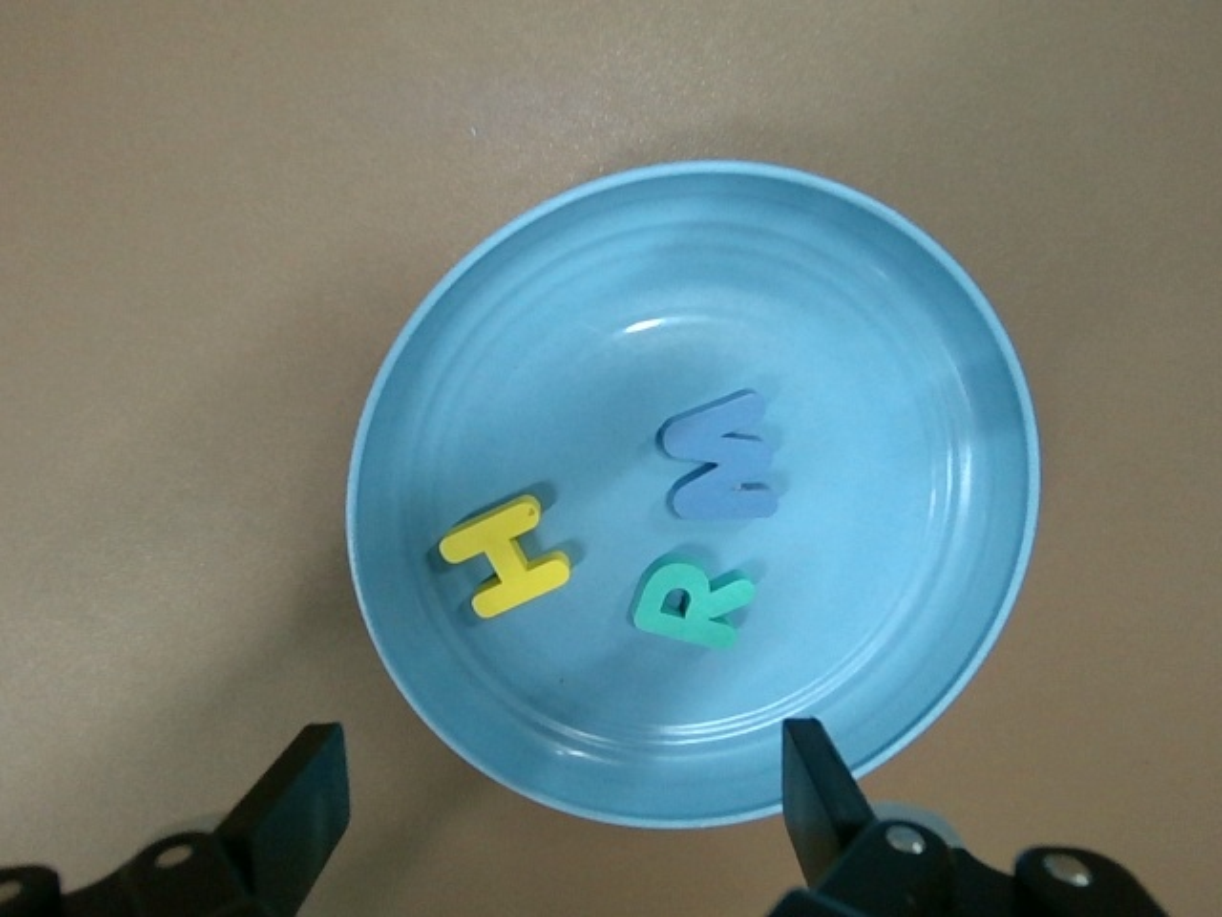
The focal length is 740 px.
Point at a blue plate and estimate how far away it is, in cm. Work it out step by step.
Location: (659, 291)
Edge pixels: (370, 632), (1013, 353)
Size in the image = √((1013 − 370)² + (632 − 353)²) = 701 px
Real size ≈ 19.3 cm
Depth = focal length × real size ÷ size in the image = 740 × 19.3 ÷ 701 = 20.4 cm
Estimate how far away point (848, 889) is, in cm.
9.2
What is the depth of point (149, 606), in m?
0.226
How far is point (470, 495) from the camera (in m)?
0.219
